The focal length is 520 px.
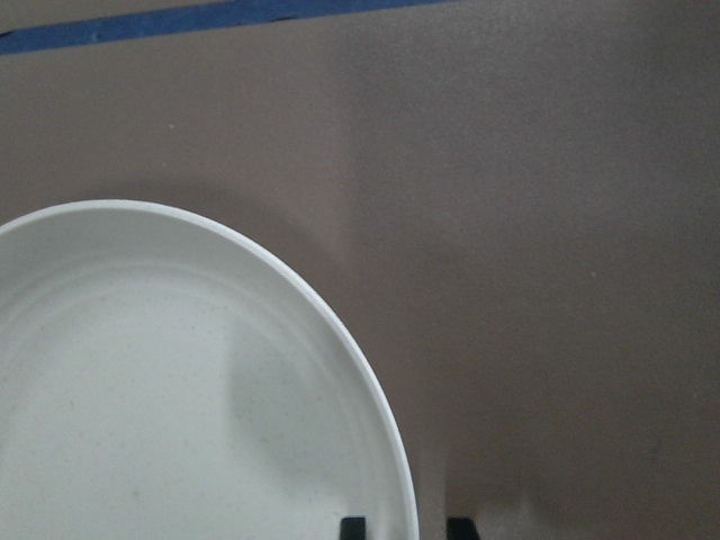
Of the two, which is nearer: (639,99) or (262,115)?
(639,99)

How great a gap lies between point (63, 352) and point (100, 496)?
53 millimetres

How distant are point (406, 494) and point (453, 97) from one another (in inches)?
4.91

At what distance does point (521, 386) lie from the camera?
0.539 feet

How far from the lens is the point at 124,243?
17.5 cm

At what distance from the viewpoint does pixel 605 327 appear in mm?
160

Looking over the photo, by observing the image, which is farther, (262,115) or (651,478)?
(262,115)

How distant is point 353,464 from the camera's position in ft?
0.538

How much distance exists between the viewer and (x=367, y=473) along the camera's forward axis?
0.161 meters

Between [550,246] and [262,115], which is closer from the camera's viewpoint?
[550,246]

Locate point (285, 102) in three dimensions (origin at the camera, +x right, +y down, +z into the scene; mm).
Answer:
(-27, -59, 184)

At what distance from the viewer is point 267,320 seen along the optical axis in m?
0.173

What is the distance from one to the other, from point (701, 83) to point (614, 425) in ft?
0.355

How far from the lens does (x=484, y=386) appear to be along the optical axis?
0.546 ft

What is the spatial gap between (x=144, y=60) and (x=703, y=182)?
0.646 feet

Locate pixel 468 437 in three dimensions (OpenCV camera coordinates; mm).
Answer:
(34, 54, 166)

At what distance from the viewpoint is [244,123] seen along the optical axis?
0.187m

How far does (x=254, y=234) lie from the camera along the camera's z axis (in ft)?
0.605

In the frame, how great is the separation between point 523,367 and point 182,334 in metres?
0.115

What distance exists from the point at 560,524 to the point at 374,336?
81 mm

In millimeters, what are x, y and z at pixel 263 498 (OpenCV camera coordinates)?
(-32, 76, 172)
